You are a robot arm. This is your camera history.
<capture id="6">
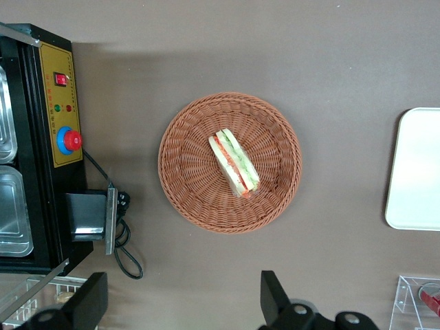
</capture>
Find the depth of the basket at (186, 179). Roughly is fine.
About 600 mm

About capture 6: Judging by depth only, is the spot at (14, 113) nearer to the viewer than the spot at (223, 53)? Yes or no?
Yes

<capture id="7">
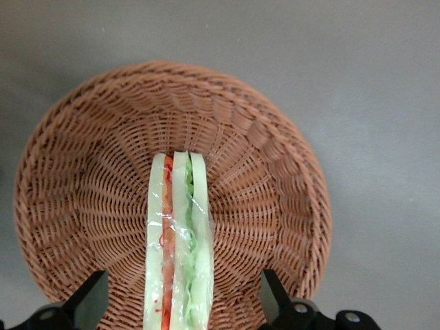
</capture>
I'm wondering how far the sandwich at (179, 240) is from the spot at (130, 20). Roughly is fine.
About 218 mm

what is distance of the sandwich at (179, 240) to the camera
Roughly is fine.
About 202 mm

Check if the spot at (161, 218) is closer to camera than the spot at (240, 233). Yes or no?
Yes

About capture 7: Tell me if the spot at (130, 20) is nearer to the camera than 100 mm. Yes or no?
No

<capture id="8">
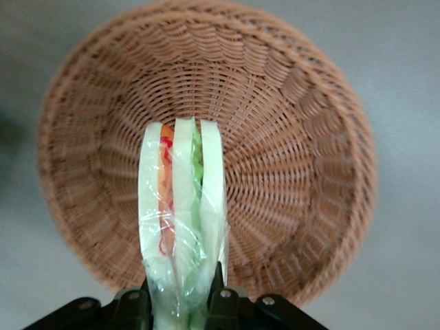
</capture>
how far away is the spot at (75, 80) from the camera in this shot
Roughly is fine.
About 220 mm

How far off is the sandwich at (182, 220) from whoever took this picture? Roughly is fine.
About 130 mm

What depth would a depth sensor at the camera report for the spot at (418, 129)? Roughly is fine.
About 235 mm

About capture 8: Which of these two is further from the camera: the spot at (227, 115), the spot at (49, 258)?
The spot at (49, 258)

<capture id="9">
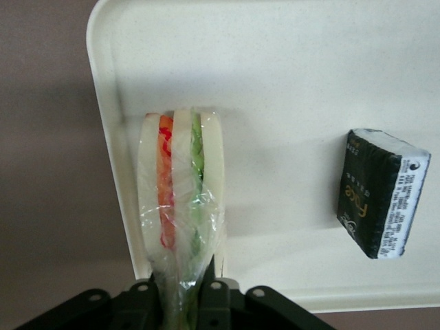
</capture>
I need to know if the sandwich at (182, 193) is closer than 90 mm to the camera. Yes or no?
No

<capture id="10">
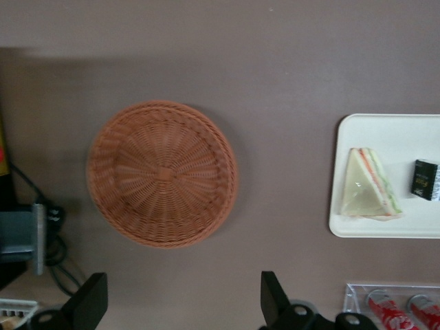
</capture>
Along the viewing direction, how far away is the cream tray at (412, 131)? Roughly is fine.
About 537 mm

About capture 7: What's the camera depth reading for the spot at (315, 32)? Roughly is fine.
About 250 mm

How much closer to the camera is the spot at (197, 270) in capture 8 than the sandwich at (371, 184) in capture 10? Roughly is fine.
432 mm

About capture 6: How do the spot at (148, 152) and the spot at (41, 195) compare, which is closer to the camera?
The spot at (41, 195)

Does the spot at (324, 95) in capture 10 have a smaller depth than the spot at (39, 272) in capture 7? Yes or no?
No

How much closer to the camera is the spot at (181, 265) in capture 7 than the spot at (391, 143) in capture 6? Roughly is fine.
369 mm

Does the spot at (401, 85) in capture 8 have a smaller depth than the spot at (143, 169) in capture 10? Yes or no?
Yes

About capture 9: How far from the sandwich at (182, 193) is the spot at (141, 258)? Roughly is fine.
About 124 mm

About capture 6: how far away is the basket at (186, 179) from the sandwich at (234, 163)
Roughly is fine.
About 147 mm

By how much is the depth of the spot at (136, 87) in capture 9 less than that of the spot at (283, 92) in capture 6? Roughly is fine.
378 mm

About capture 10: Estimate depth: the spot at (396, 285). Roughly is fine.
About 607 mm

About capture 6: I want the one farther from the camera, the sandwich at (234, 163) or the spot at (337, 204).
The spot at (337, 204)

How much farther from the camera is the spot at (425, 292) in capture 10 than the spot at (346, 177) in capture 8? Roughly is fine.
395 mm

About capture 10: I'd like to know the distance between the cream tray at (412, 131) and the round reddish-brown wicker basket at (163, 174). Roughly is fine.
About 518 mm

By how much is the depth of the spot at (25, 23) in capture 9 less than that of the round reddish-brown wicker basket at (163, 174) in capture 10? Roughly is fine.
391 mm

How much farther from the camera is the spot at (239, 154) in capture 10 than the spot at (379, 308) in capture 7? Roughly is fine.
260 mm

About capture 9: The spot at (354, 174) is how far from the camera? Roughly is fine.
About 189 mm

